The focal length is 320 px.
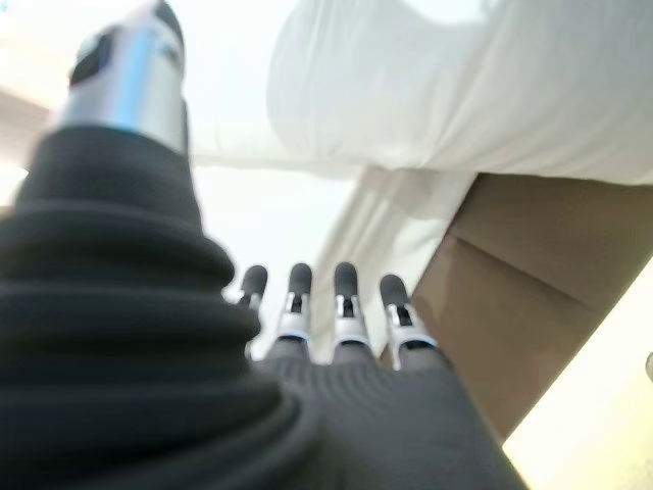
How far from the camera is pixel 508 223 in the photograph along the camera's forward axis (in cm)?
37.4

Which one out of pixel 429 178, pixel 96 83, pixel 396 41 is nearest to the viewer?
pixel 96 83

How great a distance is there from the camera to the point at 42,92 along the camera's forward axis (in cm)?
227.7

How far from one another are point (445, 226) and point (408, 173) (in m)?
0.100

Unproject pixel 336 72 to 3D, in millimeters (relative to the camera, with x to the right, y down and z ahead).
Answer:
(29, -142, 301)

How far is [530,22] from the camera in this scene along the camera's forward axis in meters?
0.227

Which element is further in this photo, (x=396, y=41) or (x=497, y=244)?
(x=497, y=244)

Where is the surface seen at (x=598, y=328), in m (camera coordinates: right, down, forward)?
(0.294, 0.104, 0.328)

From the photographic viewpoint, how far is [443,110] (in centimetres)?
25.4

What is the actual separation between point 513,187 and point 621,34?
7.10 inches

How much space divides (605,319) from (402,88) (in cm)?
30.6

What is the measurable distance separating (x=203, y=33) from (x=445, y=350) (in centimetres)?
53.7

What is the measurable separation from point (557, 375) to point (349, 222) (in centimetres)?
26.5

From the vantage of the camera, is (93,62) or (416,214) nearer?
(93,62)

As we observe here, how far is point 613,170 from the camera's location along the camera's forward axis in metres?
0.257

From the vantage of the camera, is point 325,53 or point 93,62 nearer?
point 93,62

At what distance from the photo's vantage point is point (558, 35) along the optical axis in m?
0.223

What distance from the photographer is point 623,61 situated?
21.9cm

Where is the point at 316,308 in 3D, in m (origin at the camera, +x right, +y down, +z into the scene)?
(0.015, 0.106, 0.405)

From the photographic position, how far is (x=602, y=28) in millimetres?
217

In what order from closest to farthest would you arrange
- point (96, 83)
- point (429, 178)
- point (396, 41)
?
point (96, 83) → point (396, 41) → point (429, 178)

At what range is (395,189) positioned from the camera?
0.369 m
